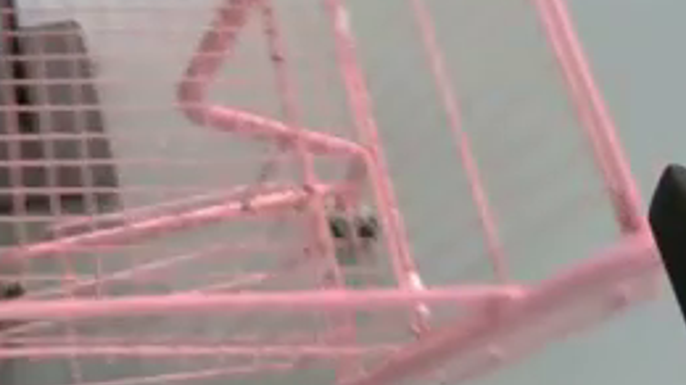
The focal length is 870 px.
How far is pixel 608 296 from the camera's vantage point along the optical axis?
0.45 m

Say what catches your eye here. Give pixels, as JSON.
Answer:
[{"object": "cart", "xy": [465, 304]}]

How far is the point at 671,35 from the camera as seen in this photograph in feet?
5.72

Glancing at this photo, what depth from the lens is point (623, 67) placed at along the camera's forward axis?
66.08 inches

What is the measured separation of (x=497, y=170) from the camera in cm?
150.8

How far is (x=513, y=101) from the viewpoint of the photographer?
157.6 centimetres
